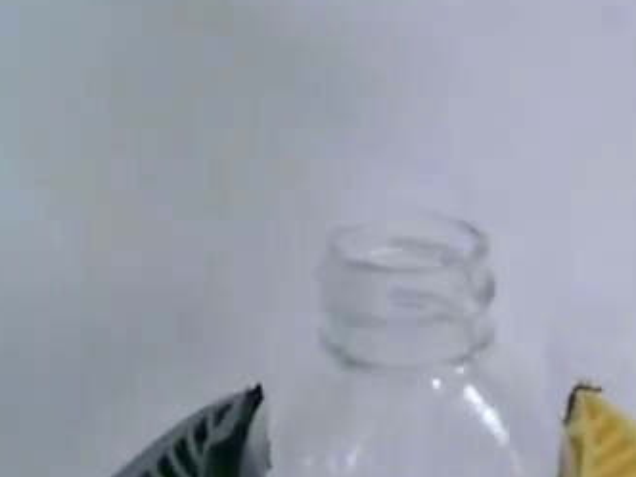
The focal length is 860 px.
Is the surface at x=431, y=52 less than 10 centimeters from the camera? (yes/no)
no

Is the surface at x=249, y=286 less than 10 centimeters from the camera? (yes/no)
no

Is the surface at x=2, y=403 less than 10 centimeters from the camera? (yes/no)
no

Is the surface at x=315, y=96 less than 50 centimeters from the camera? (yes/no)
yes

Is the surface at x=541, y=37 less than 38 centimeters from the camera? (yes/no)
yes

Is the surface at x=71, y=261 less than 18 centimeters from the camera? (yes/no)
no

